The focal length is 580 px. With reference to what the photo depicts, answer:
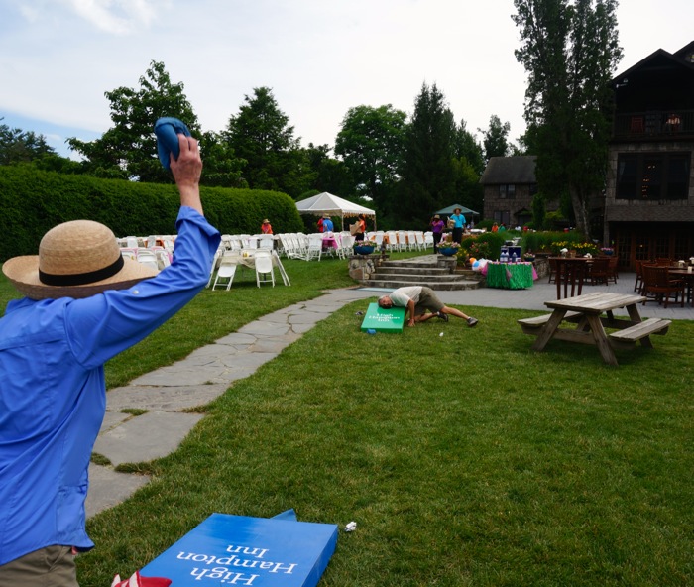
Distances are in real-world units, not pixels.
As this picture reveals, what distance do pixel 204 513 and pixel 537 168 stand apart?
1016 inches

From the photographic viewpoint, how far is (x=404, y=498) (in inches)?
132

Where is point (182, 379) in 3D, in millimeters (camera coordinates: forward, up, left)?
(5836, -856, 1637)

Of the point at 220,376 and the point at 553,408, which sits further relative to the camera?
the point at 220,376

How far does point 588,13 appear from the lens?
25.6m

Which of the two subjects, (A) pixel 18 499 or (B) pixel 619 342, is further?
(B) pixel 619 342

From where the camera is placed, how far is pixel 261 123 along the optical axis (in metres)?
46.0

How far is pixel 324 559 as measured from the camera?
2.60 metres

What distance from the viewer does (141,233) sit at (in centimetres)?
2062

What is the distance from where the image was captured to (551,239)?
66.9 ft

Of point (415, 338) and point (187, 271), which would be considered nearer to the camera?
point (187, 271)

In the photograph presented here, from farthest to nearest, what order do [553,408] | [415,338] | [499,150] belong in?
[499,150] → [415,338] → [553,408]

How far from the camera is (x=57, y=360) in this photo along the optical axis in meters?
1.42

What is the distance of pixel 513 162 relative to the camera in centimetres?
5678

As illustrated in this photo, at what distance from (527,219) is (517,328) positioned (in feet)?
159

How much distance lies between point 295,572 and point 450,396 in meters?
3.20

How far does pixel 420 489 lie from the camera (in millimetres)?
3445

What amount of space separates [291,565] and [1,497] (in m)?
1.31

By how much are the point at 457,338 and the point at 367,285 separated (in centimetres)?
692

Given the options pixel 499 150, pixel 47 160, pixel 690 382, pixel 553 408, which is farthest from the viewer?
pixel 499 150

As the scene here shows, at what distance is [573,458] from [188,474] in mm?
2512

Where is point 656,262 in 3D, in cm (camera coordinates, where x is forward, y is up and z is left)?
(1380, 74, -731)

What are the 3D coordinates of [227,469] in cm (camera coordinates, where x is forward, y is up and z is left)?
(369, -111, 75)
